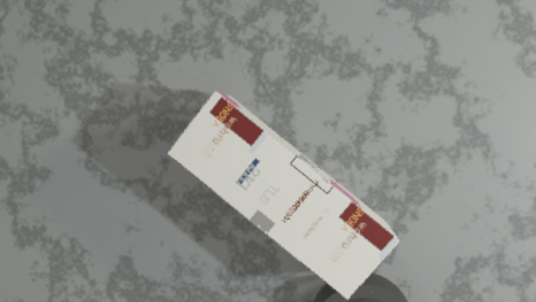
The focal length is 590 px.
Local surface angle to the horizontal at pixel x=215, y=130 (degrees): 0 degrees
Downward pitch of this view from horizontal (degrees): 85 degrees
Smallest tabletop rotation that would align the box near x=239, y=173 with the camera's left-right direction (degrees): 39 degrees
